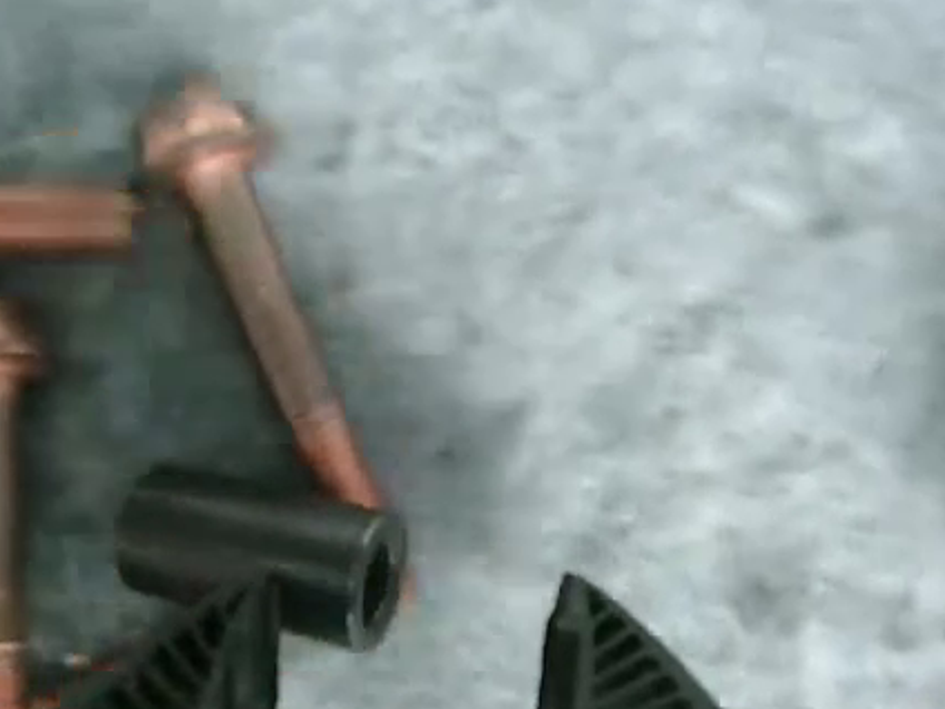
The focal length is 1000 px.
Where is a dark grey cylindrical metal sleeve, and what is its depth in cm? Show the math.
Position in the image: (197, 531)
Opposite edges: (118, 526), (399, 586)
Size in the image = √((399 - 118)² + (586 - 526)²) = 287 px
True size ≈ 3.8 cm
Depth = focal length · true size / size in the image = 1000 · 3.8 / 287 = 13.2 cm
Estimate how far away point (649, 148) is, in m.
0.144
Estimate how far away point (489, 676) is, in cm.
14.0
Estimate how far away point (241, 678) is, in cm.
11.2
